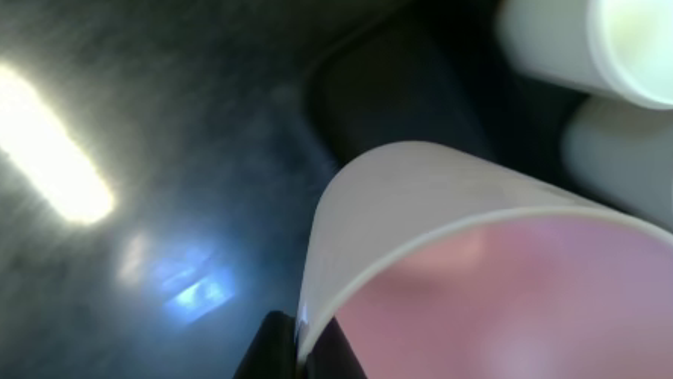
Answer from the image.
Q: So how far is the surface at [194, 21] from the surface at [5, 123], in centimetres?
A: about 10.2 centimetres
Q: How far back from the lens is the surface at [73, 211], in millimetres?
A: about 230 millimetres
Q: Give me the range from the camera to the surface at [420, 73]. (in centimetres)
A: about 26.3 centimetres
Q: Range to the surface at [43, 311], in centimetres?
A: about 23.5 centimetres
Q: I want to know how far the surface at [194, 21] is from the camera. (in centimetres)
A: about 22.8 centimetres
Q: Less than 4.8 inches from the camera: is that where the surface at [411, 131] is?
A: nope
